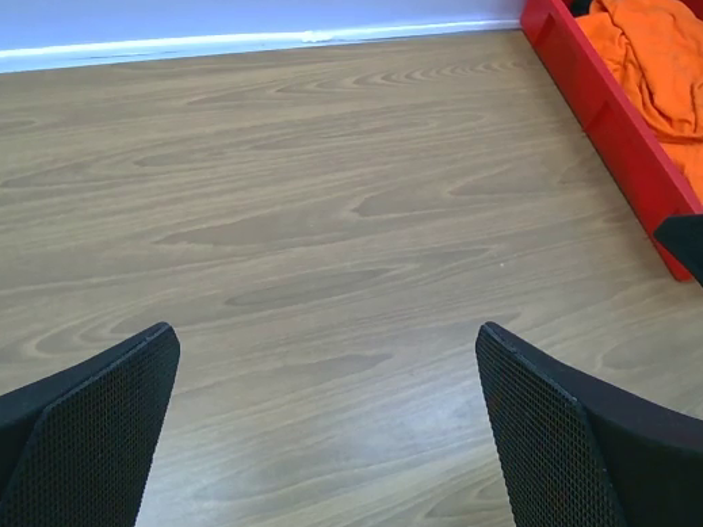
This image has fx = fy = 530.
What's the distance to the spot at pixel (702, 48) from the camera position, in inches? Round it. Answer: Maybe 25 inches.
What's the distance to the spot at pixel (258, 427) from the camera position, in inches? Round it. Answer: Maybe 16 inches.
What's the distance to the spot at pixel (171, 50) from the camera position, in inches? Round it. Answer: Maybe 23 inches.
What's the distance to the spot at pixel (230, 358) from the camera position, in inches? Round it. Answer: Maybe 17 inches.
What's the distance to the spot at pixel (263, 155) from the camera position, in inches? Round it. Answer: Maybe 21 inches.
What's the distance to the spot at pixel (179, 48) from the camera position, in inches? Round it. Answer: Maybe 23 inches.
